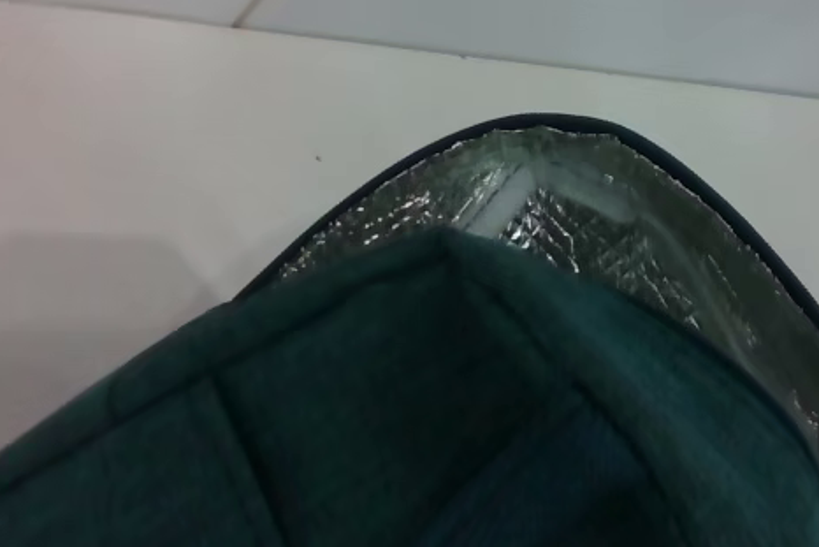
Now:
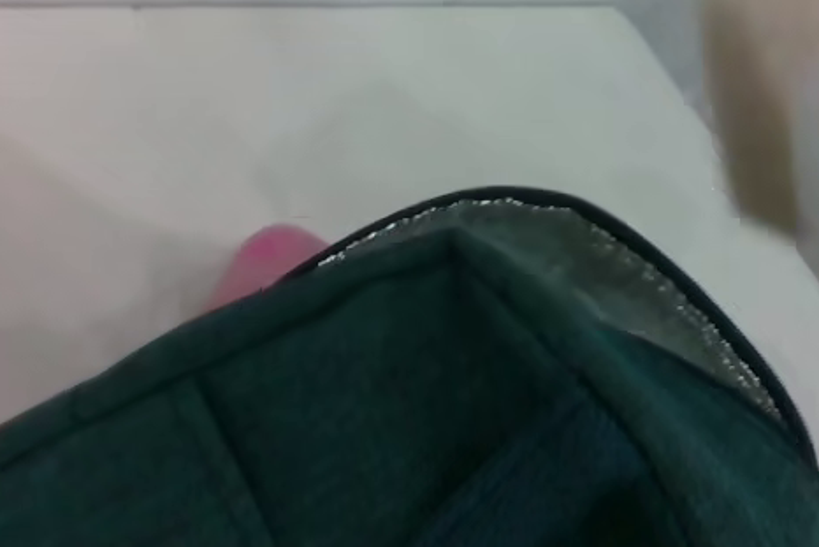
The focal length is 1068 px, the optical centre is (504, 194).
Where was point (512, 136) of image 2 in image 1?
[758, 210]
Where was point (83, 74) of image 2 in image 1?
[419, 105]
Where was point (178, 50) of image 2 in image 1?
[489, 94]
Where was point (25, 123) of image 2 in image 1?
[376, 139]
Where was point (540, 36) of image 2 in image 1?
[790, 122]
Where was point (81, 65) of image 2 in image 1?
[418, 98]
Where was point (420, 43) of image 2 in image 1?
[683, 114]
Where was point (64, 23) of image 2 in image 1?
[408, 62]
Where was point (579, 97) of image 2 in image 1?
out of view
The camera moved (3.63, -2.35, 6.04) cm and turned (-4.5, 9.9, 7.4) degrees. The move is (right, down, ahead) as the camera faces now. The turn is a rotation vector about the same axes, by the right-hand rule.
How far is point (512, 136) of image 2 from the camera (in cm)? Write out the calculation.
Same point in image 1: (758, 210)
Lens distortion: small
With the camera's turn undone = (758, 210) rotated by (4.5, -9.9, -7.4) degrees = (564, 106)
Disparity in x = 564 - 512 = 52 px
Pixels from centre = 564 - 504 = 60 px
Depth = (focal length × move right - pixels from centre × move ahead) / disparity = (1068 × 3.63 - 60 × 6.04) / 52 = (3876.84 - 362.4) / 52 = 3514.44 / 52 = 67.6 cm
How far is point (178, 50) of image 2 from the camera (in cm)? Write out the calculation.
Same point in image 1: (489, 94)
Lens distortion: small
With the camera's turn undone = (489, 94) rotated by (4.5, -9.9, -7.4) degrees = (283, 21)
Disparity in x = 283 - 178 = 105 px
Pixels from centre = 283 - 504 = -221 px
Depth = (focal length × move right - pixels from centre × move ahead) / disparity = (1068 × 3.63 - (-221) × 6.04) / 105 = (3876.84 - (-1334.84)) / 105 = 5211.68 / 105 = 49.6 cm
